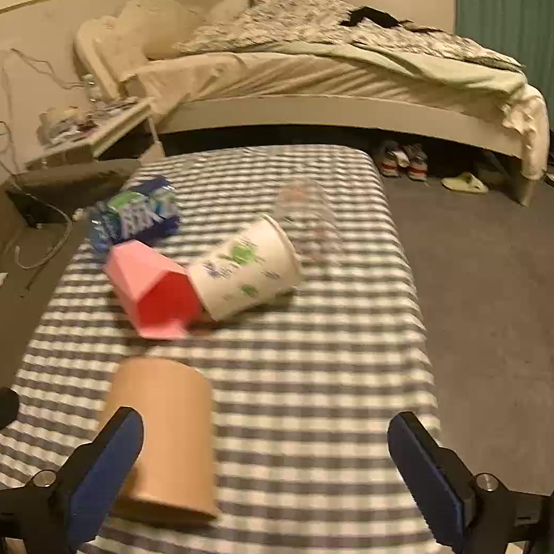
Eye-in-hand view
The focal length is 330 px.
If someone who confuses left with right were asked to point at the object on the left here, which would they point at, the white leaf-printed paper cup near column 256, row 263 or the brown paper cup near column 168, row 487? the white leaf-printed paper cup
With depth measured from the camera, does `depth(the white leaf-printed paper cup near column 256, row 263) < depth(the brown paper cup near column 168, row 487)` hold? no
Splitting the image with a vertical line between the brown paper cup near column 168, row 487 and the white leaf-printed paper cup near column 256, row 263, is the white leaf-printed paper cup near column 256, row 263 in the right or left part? right
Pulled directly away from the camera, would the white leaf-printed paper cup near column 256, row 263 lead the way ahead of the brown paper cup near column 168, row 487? yes
